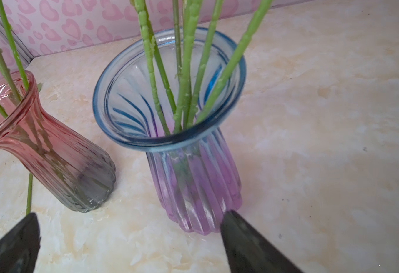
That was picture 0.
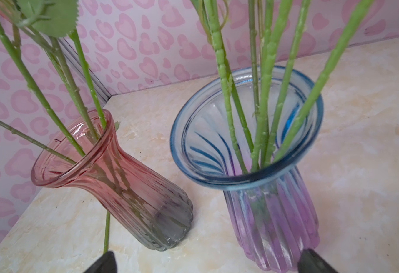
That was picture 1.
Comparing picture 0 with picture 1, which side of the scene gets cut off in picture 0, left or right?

Left

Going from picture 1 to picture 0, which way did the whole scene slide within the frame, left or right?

Left

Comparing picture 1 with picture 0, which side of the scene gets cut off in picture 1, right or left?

Right

